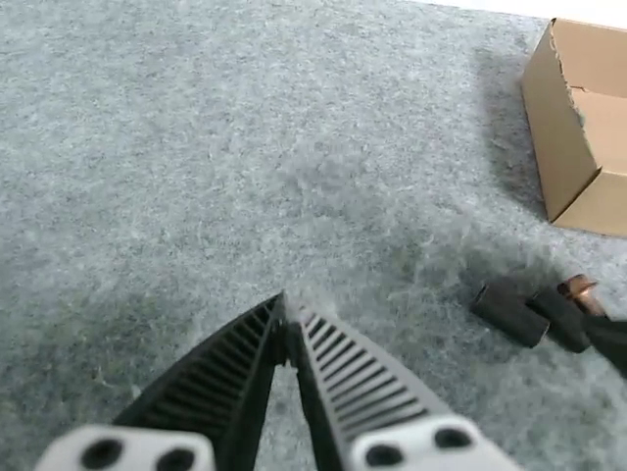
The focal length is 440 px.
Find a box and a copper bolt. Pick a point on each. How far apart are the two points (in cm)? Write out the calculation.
Box: at (575, 73), depth ≈ 33.9 cm
Copper bolt: at (578, 287), depth ≈ 23.0 cm
Offset in the image plane ≈ 16.4 cm
Depth offset = 33.9 − 23.0 = 10.9 cm
Straight-line distance = √(offset in the image plane² + depth offset²) = √(16.4² + 10.9²) = 19.7 cm
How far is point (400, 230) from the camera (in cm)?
25.9
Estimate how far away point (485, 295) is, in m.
0.223
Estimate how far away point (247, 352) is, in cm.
10.6
